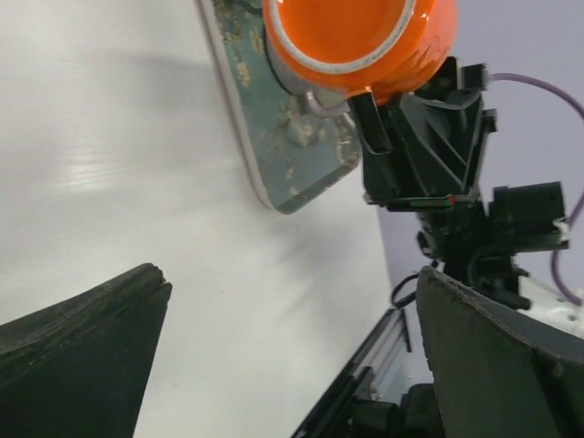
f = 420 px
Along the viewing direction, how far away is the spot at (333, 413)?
roughly 20.8in
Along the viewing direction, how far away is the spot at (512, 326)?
roughly 3.5in
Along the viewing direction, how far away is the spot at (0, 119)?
roughly 9.5in
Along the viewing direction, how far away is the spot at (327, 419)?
roughly 20.3in
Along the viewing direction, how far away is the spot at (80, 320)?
roughly 3.7in
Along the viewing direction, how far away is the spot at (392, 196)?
roughly 11.8in
